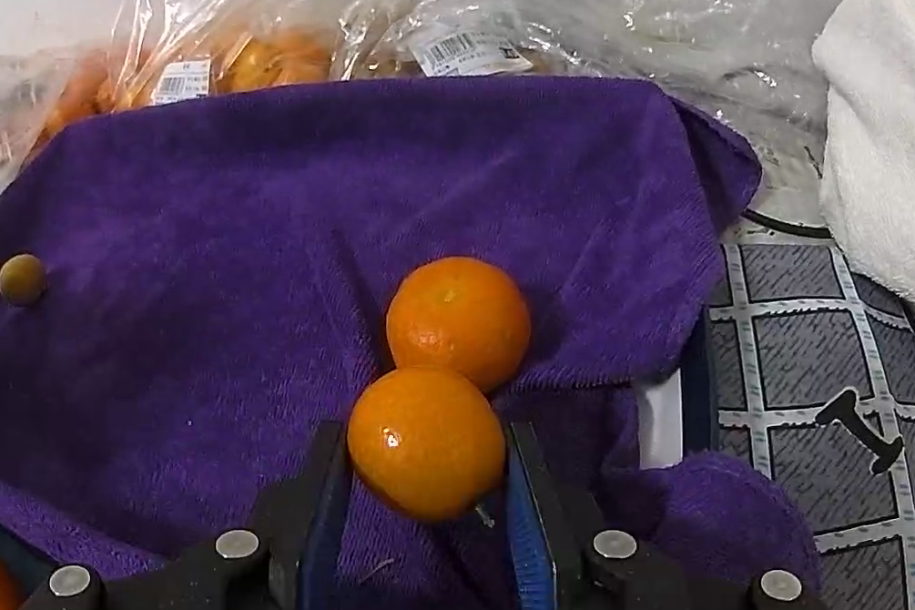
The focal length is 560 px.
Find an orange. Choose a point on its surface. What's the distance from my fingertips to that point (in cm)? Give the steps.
Where the fingertips would meet: at (430, 451), depth ≈ 12.9 cm
Orange: at (426, 442), depth ≈ 10.5 cm
Forward = object depth − fingertip depth = 10.5 − 12.9 = -2.4 cm
Right of the fingertips ≈ -0.1 cm
Down from the fingertips ≈ -0.9 cm
Total distance = √(forward² + right² + down²) = √((-2.4)² + (-0.1)² + (-0.9)²) = 2.6 cm
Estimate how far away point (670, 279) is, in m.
0.141
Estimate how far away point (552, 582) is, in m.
0.074
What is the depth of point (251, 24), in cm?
31.4
